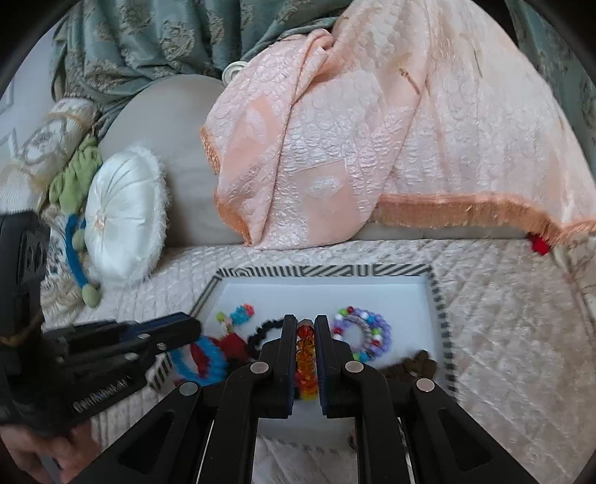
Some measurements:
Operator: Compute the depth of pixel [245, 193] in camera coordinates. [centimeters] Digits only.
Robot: 40.9
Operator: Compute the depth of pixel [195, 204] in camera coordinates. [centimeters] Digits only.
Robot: 51.1
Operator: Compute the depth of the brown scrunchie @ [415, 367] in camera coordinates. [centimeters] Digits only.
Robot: 18.4
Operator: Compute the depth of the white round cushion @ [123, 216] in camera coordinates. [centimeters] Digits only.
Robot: 40.5
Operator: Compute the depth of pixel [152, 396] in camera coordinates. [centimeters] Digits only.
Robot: 23.4
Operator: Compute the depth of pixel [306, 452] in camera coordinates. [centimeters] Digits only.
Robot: 16.5
